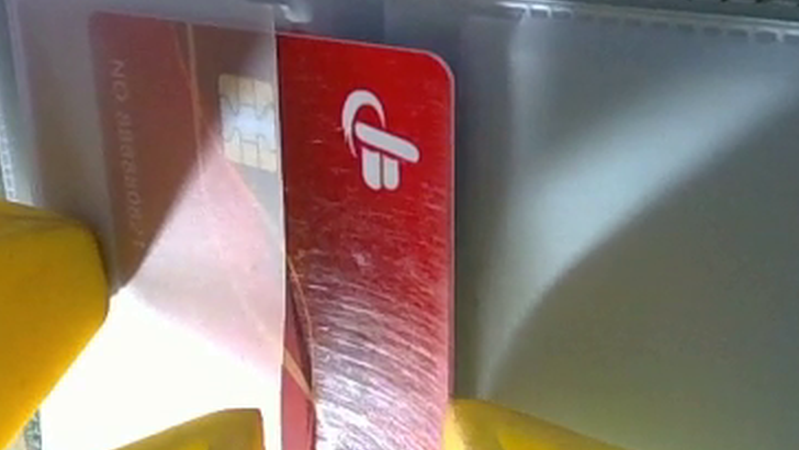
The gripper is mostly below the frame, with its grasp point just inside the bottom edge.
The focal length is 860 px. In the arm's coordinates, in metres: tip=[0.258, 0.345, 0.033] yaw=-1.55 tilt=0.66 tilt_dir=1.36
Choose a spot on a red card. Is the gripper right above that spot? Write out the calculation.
Red card: at (372, 310)
Spot straight below the gripper: (394, 408)
Gap right in the image ≈ -0.003 m
Gap up in the image ≈ 0.012 m
Image right, in the arm's axes = (cos(yaw), sin(yaw)) = (cos(-1.55), sin(-1.55)) = (0.021, -1.000)
Image up, in the arm's axes = (-sin(yaw), cos(yaw)) = (1.000, 0.021)
Move = gap right × image right + gap up × image up = -0.003 × (0.021, -1.000) + 0.012 × (1.000, 0.021) = (0.012, 0.003) m
New position = tip + move = (0.258, 0.345) + (0.012, 0.003) = (0.270, 0.348) m
Distance to move = √(0.012² + 0.003²) = 0.012 m
Lined up (within 0.02 m)? 0.012 < 0.02, so yes
